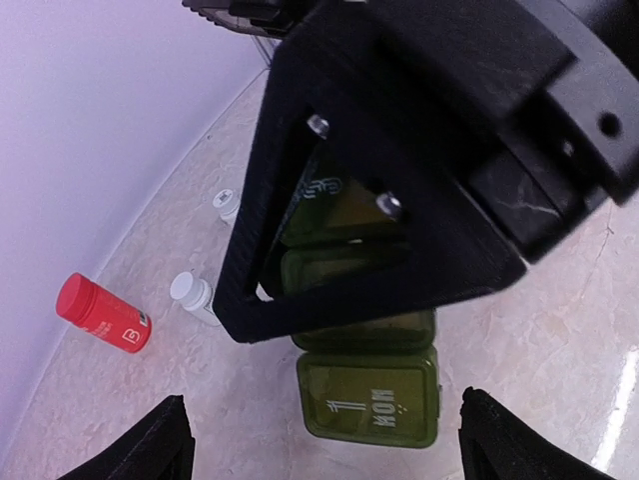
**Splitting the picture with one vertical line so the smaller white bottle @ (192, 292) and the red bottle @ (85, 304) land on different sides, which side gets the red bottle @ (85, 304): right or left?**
Left

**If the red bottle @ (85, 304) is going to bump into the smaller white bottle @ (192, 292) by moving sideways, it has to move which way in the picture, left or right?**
Right

